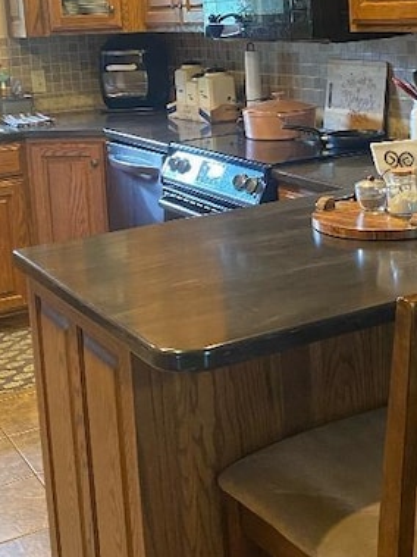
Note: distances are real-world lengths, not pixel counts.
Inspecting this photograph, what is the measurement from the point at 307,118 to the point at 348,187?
0.97 meters

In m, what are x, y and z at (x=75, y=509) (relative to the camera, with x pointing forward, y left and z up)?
(2.12, 0.27, -0.47)

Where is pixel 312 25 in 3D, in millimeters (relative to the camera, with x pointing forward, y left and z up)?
(3058, -337, 826)

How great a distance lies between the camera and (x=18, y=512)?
2.99 meters

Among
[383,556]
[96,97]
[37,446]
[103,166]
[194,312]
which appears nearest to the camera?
[383,556]

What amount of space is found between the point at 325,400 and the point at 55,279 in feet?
1.92

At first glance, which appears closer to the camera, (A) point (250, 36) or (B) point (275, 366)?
(B) point (275, 366)

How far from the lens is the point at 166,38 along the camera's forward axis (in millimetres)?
5058

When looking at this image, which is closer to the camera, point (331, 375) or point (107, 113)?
point (331, 375)

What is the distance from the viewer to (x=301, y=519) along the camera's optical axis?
1.60 m

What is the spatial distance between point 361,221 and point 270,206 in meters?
0.38

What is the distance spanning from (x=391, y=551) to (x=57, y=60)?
13.7ft

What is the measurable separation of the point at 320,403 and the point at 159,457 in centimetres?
35

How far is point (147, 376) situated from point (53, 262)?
47cm

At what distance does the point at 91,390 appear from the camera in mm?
1893

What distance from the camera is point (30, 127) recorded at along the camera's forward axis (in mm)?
4584

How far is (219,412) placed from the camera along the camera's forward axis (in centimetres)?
184

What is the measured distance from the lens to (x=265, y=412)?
1.89 m

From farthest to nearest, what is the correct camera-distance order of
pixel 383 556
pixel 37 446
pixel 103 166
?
pixel 103 166
pixel 37 446
pixel 383 556

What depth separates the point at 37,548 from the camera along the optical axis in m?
2.80

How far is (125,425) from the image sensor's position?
1.78m

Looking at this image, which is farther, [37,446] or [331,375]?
[37,446]

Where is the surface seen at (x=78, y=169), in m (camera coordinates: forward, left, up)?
(4.51, 0.60, 0.51)
